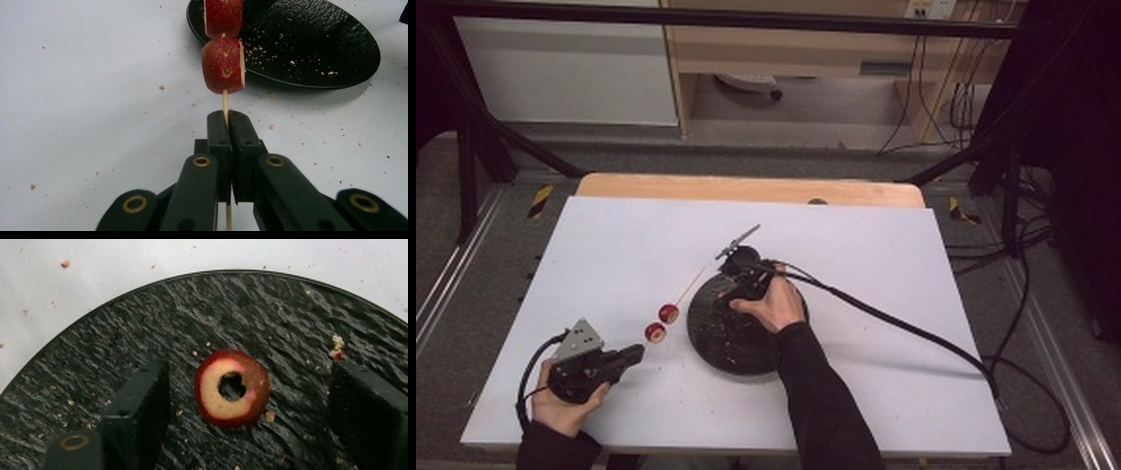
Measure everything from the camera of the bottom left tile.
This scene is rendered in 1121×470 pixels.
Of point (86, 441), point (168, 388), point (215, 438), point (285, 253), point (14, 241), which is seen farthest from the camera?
point (14, 241)

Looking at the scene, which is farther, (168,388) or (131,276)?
(131,276)

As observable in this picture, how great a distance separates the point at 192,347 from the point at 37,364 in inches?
2.49

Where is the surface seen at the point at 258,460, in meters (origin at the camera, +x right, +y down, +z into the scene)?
(0.021, 0.042, 0.119)

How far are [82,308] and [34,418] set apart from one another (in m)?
0.06

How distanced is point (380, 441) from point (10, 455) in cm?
13.0

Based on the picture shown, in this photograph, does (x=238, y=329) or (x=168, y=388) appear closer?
(x=168, y=388)

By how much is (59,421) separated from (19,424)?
0.01 metres

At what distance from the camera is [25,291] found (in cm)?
16.5

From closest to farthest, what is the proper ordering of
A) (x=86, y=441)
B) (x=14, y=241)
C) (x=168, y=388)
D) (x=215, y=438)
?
(x=86, y=441)
(x=168, y=388)
(x=215, y=438)
(x=14, y=241)

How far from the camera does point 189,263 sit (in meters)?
0.16

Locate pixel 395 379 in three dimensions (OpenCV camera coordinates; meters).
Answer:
(0.073, 0.010, 0.111)

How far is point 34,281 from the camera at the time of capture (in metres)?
0.17

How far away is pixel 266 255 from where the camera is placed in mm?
152

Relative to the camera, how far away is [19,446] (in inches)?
4.87

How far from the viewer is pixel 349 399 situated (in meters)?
0.08

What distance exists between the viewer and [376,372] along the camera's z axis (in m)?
0.11

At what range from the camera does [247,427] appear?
4.80 inches

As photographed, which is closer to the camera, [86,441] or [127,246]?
[86,441]

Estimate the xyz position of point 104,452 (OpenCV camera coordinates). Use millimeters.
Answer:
(-20, 20, 62)

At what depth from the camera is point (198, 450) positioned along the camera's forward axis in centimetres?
12.3

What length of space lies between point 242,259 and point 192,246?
27 mm

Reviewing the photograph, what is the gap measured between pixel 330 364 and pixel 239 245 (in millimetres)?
78
